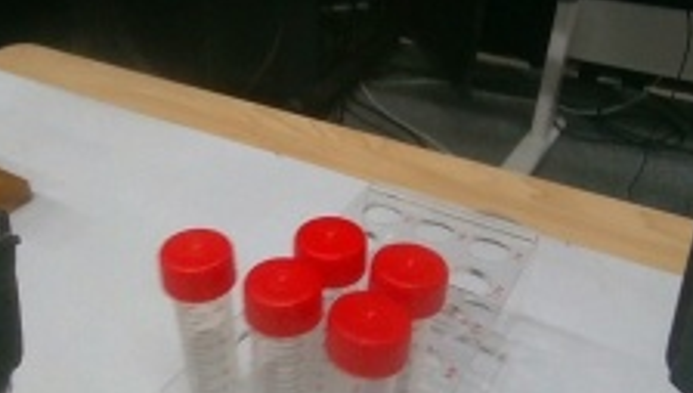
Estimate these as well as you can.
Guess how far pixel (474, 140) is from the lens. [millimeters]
Roughly 1828 mm.
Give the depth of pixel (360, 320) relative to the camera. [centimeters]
Roughly 16.1 cm.
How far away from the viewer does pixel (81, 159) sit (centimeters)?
Roughly 46.4 cm.
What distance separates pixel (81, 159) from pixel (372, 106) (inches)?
Roughly 61.1 in.
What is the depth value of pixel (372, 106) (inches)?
Roughly 77.8 in.
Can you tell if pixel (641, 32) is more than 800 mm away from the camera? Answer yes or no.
Yes.
